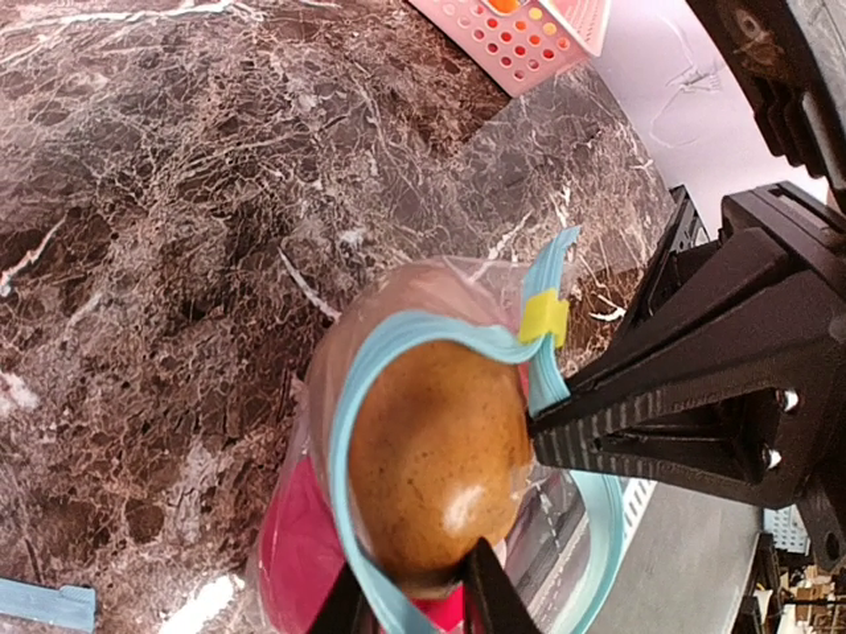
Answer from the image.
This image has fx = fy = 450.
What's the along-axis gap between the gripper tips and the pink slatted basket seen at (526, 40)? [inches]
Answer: Approx. 10.8in
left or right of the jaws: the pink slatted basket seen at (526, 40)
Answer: Right
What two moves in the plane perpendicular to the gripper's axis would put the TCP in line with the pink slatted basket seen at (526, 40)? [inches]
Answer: Right 3.1in; up 6.2in
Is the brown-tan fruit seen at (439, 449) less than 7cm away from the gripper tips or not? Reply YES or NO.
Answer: YES
